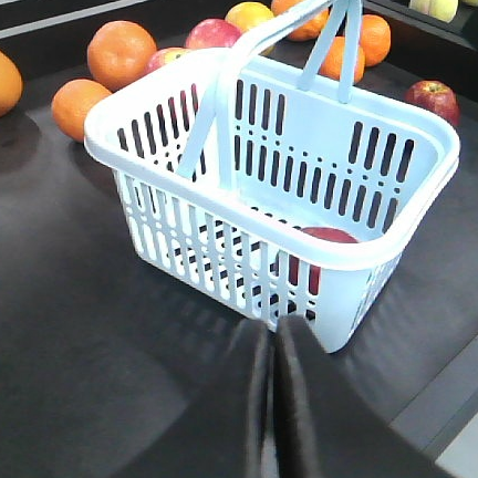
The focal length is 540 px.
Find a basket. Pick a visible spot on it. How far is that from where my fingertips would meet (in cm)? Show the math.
Where the fingertips would meet: at (276, 356), depth ≈ 12.0 cm
Basket: at (187, 236), depth ≈ 45.3 cm
Ahead = object depth − fingertip depth = 45.3 − 12.0 = 33.3 cm
Right of the fingertips ≈ -7.3 cm
Down from the fingertips ≈ -1.7 cm
Straight-line distance = √(ahead² + right² + down²) = √(33.3² + (-7.3)² + (-1.7)²) = 34.1 cm
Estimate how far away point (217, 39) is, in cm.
69.1
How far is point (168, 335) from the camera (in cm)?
47.0
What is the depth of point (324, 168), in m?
0.542
